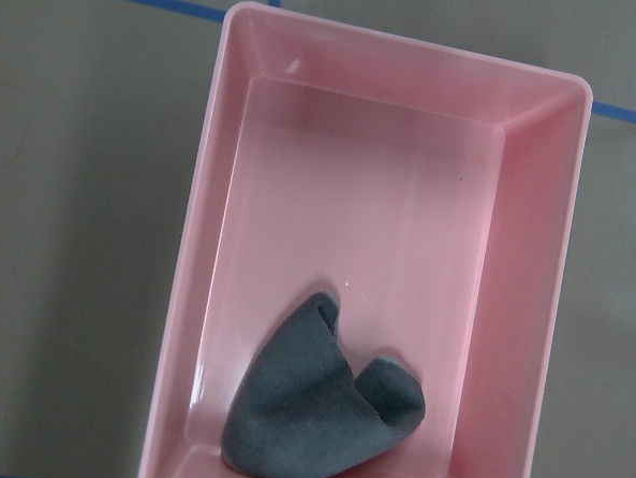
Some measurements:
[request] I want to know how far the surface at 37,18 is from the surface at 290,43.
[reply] 217 mm
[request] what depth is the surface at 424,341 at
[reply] 418 mm
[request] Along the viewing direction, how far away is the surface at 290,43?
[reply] 346 mm
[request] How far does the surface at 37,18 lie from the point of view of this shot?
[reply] 399 mm
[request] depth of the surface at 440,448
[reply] 418 mm
